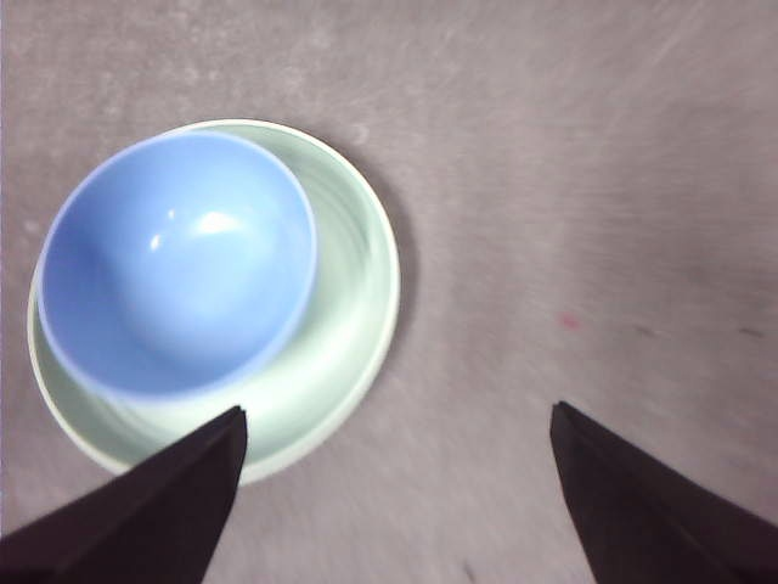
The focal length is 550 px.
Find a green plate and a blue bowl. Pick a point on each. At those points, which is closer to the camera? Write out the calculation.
Green plate: pixel (296, 402), depth: about 29.2 cm
Blue bowl: pixel (179, 252), depth: about 32.8 cm
Depths: 29.2 < 32.8
Closer to the camera: green plate
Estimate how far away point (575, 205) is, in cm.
31.7
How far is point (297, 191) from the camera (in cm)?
26.9
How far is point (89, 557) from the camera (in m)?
0.07
